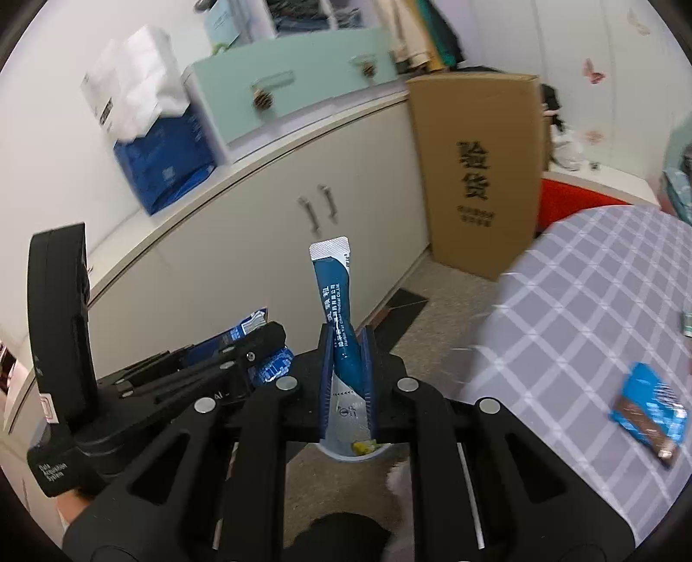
Input: What depth does the camera see pixel (441, 277) at?
1. 309.4 centimetres
2. 115.6 centimetres
3. 189.1 centimetres
Output: 2. 115.6 centimetres
Input: Calculate the distance from pixel (441, 277) to pixel (315, 346).
1. 147.6 centimetres
2. 65.1 centimetres
3. 43.2 centimetres
4. 98.0 centimetres
Output: 2. 65.1 centimetres
Input: farther from camera: pixel (315, 346) than pixel (222, 323)?
1. Yes
2. No
Output: 1. Yes
Input: Pick the nearer of pixel (232, 75) and pixel (190, 410).
1. pixel (232, 75)
2. pixel (190, 410)
Output: 2. pixel (190, 410)
